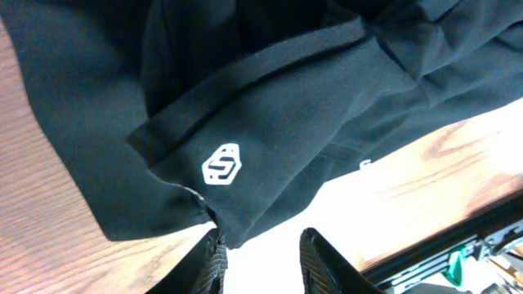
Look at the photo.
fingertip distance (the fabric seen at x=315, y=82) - 2.7 inches
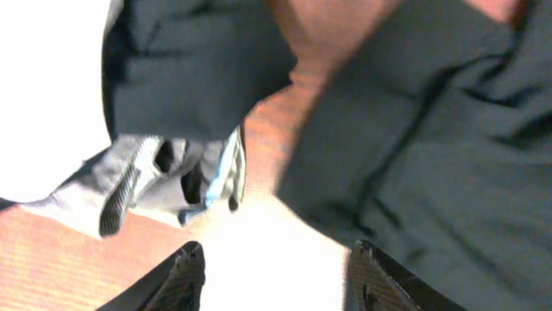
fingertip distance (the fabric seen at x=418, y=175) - 6.6 inches
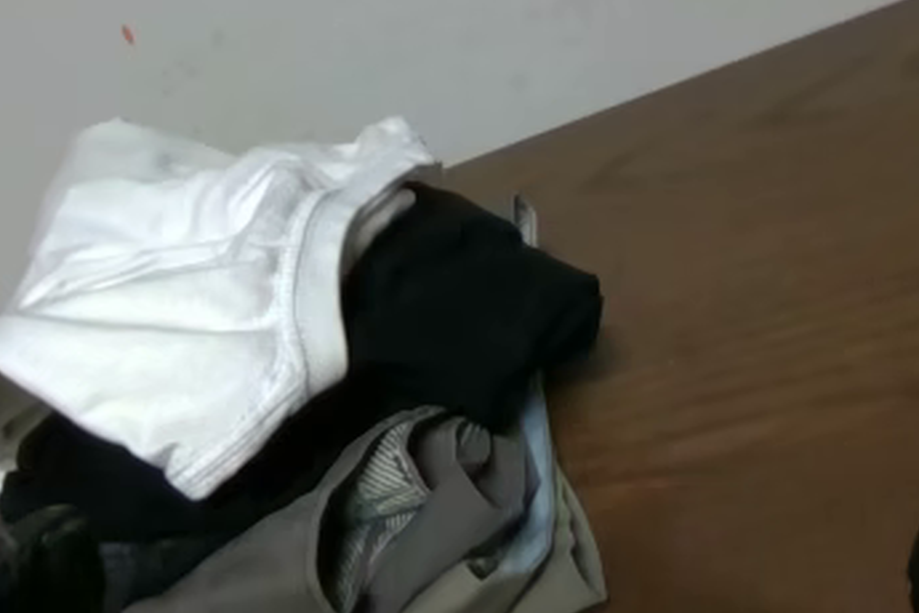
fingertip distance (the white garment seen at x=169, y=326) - 8.6 inches
